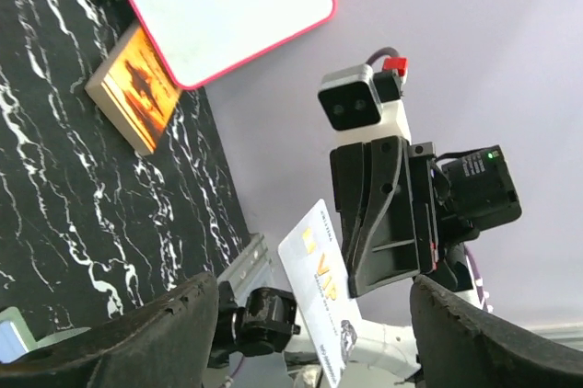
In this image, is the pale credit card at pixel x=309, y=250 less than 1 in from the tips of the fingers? nope
